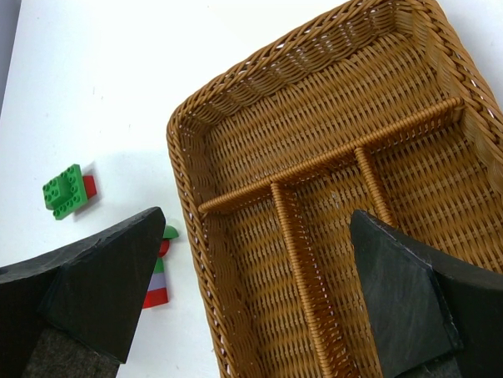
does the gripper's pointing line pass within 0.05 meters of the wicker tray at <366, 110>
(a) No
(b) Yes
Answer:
a
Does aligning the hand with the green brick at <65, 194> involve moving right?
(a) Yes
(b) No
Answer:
b
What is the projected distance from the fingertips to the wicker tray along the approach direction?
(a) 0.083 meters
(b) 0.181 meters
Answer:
b
